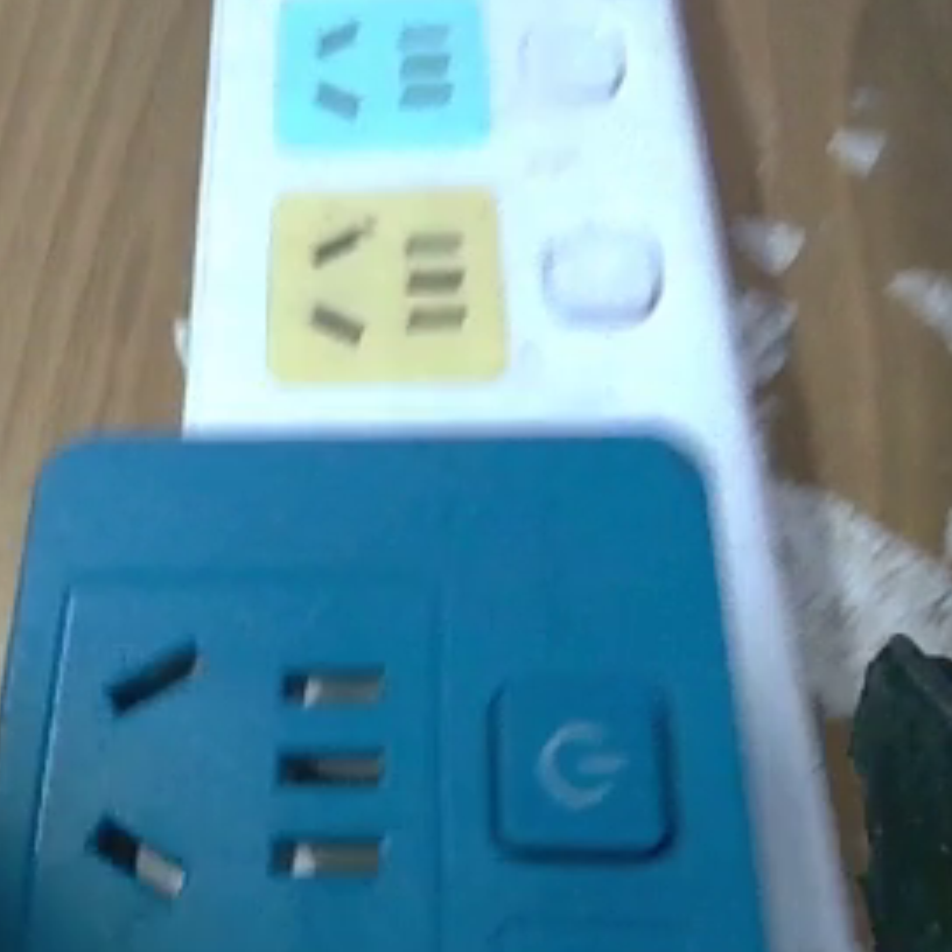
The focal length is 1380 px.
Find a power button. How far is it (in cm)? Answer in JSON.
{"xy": [575, 740], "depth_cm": 10.3}
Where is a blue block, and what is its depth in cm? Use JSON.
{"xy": [288, 873], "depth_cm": 10.1}
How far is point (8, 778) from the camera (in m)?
0.106
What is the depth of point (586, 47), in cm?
22.2
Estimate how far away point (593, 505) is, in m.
0.115
